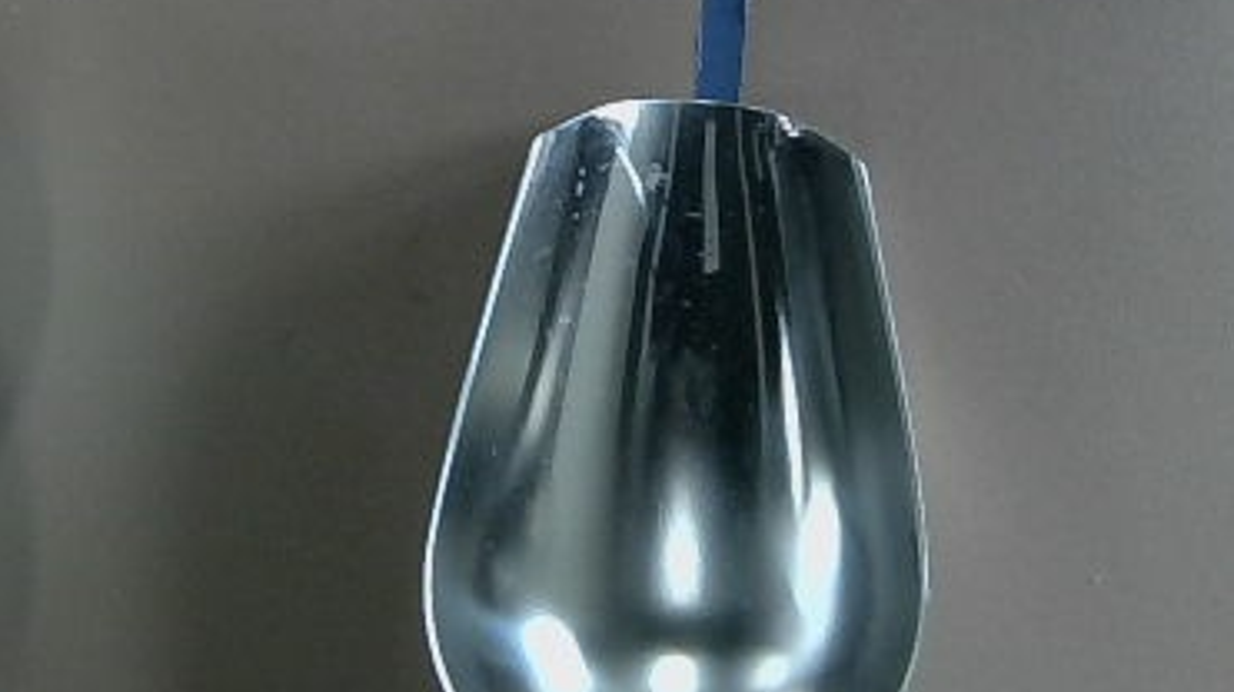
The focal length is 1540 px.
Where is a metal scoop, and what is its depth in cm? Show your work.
Location: (680, 537)
Endpoints: (430, 543), (923, 543)
Size in the image = 923 - 430 = 493 px
Physical size ≈ 9.9 cm
Distance from the camera = focal length × physical size / size in the image = 1540 × 9.9 / 493 = 30.9 cm
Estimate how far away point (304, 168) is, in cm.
35.2
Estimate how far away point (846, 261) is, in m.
0.320
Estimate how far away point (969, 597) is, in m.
0.336
